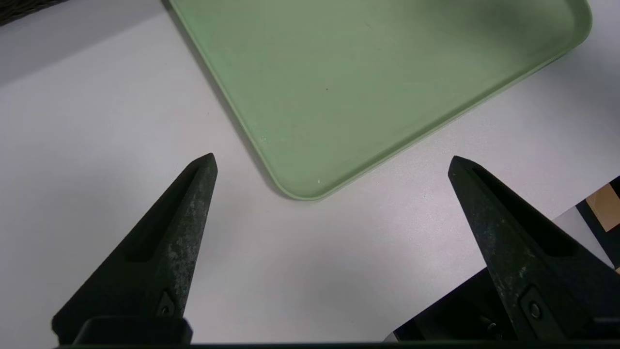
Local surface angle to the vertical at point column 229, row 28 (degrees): 90°
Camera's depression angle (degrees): 82°
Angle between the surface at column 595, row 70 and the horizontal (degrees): 0°
